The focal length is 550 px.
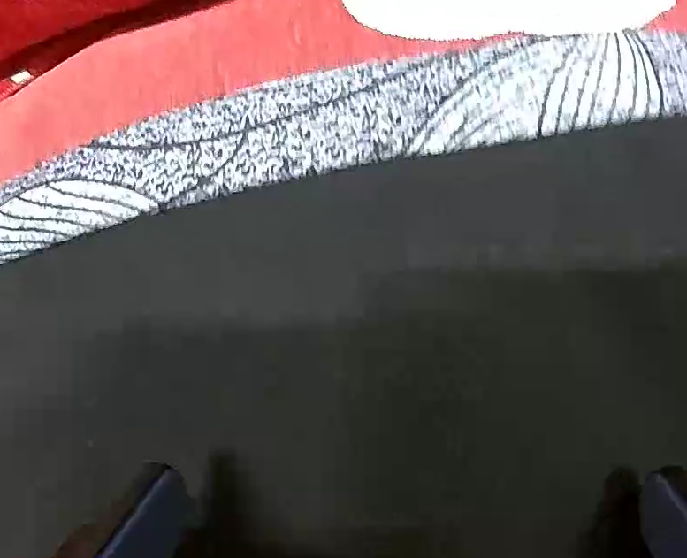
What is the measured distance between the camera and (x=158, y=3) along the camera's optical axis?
0.591 feet

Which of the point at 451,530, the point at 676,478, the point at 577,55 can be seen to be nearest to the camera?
the point at 676,478

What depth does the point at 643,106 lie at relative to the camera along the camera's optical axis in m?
0.132

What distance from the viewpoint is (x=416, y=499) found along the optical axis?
113 mm

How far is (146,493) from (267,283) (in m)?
0.060

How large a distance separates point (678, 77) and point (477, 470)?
128mm

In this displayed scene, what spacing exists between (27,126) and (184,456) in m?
0.140

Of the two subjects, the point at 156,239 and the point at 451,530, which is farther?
the point at 156,239

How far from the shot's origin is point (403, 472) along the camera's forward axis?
11.6 cm

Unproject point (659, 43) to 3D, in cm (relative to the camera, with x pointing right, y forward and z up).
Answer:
(9.6, 13.8, 7.5)

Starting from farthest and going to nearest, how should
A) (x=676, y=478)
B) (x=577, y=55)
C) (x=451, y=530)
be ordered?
(x=577, y=55) > (x=451, y=530) > (x=676, y=478)

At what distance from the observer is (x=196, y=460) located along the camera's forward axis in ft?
0.409

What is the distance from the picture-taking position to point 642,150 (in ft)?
0.418

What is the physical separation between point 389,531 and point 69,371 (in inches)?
3.81

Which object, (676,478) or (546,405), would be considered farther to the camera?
(546,405)

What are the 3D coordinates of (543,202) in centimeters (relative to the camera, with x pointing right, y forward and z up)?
(4.9, 12.8, 1.9)

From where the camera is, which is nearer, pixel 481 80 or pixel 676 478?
pixel 676 478

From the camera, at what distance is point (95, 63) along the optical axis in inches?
7.07

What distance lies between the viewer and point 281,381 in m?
0.127

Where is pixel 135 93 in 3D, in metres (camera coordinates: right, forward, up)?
(-0.072, 0.170, 0.063)

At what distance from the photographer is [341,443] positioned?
0.394 feet

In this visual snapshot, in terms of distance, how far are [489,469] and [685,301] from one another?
63mm

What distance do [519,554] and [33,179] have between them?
0.598 ft
